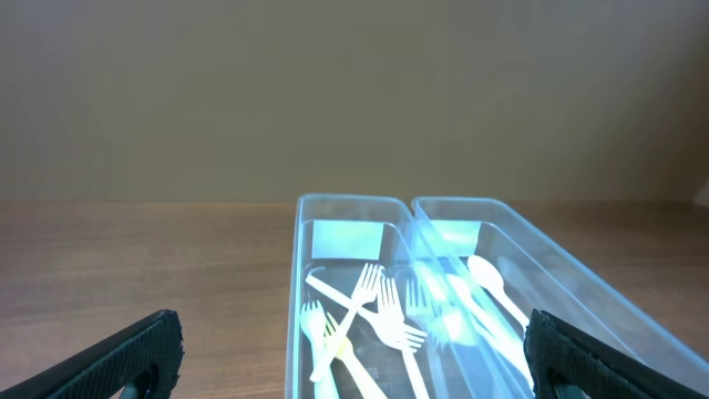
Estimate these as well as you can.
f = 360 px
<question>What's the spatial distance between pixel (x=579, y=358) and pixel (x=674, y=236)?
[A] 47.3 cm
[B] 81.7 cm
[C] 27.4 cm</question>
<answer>B</answer>
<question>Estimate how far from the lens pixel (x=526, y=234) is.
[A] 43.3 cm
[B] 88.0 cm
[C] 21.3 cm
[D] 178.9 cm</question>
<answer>A</answer>
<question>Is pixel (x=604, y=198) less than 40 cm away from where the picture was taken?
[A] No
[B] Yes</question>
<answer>A</answer>
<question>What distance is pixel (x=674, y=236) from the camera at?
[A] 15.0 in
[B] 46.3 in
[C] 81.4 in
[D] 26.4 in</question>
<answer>D</answer>
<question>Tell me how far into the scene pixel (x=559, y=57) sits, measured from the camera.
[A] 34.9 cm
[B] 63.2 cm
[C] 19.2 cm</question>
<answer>B</answer>
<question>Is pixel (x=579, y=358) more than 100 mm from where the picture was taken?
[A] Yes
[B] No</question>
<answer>B</answer>
